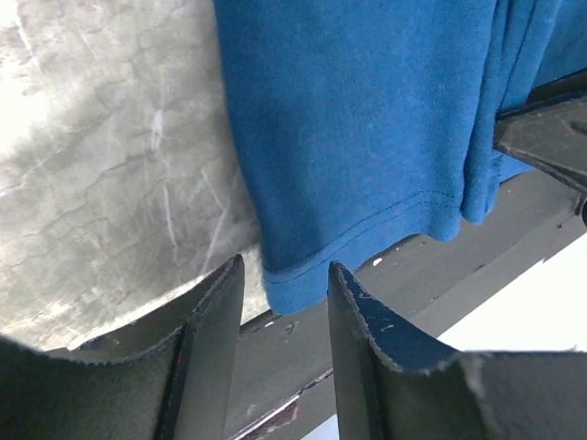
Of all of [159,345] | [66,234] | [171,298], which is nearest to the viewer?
[159,345]

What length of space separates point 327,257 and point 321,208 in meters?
0.024

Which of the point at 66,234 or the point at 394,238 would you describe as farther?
the point at 394,238

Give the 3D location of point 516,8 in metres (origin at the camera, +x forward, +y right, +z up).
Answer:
(0.151, 0.083, 0.078)

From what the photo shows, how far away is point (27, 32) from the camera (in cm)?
9.1

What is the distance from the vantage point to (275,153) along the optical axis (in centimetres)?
13.3

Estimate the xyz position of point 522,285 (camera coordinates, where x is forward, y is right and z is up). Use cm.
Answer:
(34.9, 19.4, -5.6)

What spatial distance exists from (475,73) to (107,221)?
0.453 feet

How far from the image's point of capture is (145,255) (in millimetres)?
138

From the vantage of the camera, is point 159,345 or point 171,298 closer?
point 159,345

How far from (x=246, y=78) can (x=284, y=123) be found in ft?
0.062

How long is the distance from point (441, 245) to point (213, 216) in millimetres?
147

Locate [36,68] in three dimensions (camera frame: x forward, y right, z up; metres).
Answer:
(0.096, -0.059, 0.035)

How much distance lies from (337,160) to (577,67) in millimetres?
145

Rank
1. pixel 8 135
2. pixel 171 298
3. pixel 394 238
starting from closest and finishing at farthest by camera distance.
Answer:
pixel 8 135
pixel 171 298
pixel 394 238

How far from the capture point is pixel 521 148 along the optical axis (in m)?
0.179

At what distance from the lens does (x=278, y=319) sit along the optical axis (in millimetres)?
192

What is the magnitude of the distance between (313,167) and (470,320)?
0.246m

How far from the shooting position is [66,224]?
118mm

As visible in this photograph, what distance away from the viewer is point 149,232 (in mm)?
134

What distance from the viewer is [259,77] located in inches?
4.64

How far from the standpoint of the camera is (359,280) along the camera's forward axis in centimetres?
21.1

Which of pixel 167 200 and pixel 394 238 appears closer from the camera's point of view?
pixel 167 200
